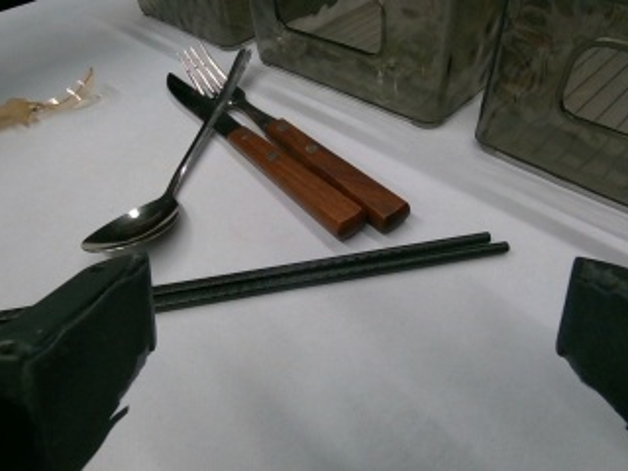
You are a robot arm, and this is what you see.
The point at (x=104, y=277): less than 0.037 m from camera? no
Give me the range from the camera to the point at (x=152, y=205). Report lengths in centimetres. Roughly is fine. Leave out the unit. 20
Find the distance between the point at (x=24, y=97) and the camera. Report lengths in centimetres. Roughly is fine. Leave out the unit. 31
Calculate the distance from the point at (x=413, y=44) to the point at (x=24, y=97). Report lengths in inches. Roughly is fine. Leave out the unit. 11
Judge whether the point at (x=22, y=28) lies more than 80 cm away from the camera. no
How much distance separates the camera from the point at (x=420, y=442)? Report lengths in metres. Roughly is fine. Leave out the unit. 0.13
